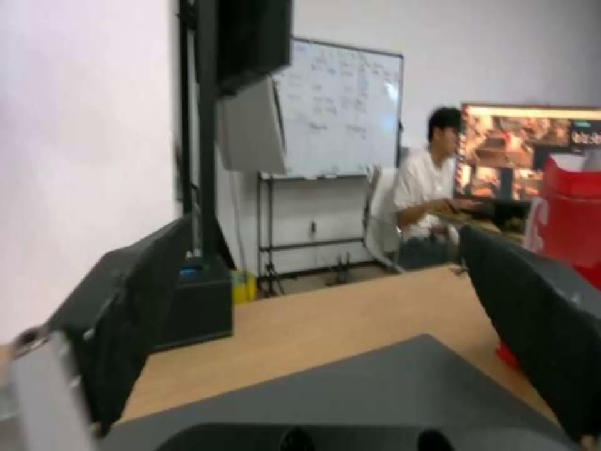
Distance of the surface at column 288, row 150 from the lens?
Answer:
9.5 feet
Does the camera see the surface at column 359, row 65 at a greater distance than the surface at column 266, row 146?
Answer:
Yes
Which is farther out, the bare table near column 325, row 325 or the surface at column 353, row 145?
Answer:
The surface at column 353, row 145
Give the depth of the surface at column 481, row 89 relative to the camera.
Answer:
13.0 feet
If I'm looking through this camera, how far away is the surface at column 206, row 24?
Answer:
2.3 feet
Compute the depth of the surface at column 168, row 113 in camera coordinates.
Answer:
2.0 feet
